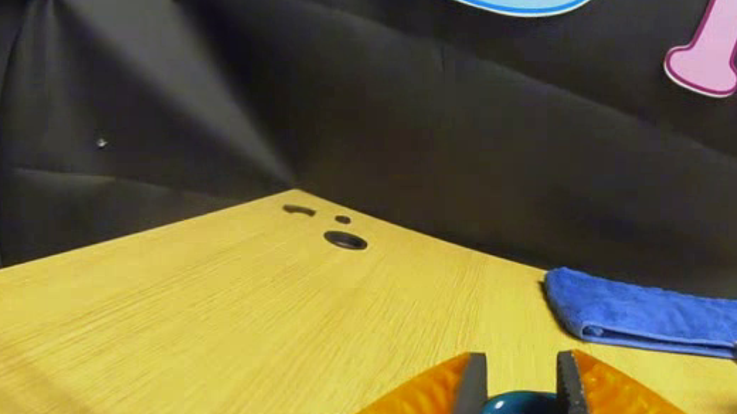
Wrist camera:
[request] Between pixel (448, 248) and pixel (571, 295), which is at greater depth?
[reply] Pixel (448, 248)
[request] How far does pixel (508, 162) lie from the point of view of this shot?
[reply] Roughly 633 millimeters
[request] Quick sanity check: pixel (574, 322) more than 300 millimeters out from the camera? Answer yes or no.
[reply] Yes
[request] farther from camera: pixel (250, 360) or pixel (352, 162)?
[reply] Pixel (352, 162)
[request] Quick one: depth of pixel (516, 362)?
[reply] Roughly 369 millimeters
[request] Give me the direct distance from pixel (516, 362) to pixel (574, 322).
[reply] Roughly 111 millimeters
